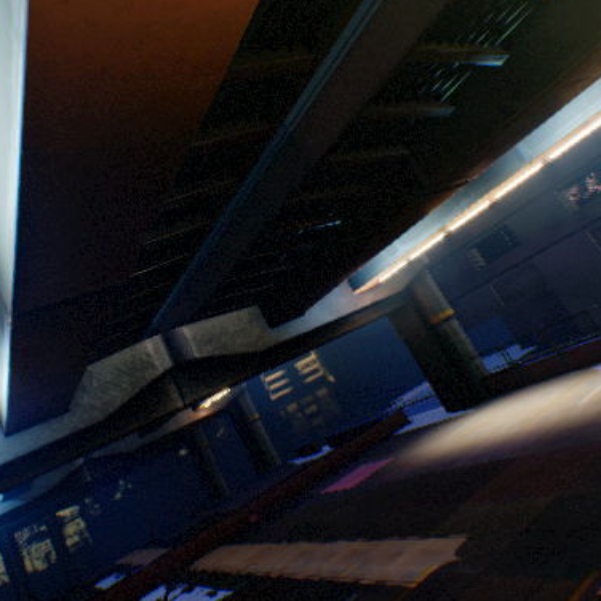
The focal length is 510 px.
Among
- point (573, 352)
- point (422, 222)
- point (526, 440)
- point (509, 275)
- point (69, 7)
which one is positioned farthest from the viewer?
point (509, 275)

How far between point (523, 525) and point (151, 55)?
1167 cm

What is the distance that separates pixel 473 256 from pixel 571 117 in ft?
76.5

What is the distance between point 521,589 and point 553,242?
2905 centimetres

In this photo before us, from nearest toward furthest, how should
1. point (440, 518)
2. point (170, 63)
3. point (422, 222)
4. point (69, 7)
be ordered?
point (69, 7) < point (170, 63) < point (440, 518) < point (422, 222)

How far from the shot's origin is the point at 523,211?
35120 mm

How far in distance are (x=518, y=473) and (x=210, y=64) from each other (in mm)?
13866

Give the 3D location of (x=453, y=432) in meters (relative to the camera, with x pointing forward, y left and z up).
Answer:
(24.33, -6.58, -5.77)

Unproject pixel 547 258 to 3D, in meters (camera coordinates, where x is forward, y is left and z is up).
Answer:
(35.01, -15.47, 2.88)

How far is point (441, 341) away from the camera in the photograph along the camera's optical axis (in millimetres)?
29233

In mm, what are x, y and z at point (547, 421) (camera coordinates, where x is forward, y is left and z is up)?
(18680, -8081, -3951)

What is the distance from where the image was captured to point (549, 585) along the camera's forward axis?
912 centimetres

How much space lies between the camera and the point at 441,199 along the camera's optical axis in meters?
16.3

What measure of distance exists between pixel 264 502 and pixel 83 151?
83.0ft

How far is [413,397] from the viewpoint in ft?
161

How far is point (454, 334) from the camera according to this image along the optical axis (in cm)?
2927

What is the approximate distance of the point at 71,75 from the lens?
412cm

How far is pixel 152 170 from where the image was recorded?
6.19 meters

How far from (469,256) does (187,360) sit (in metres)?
25.7

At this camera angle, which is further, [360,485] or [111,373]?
[360,485]

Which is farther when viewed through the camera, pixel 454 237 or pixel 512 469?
pixel 454 237

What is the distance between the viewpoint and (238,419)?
49942 mm

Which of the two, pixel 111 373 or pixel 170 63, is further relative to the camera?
pixel 111 373
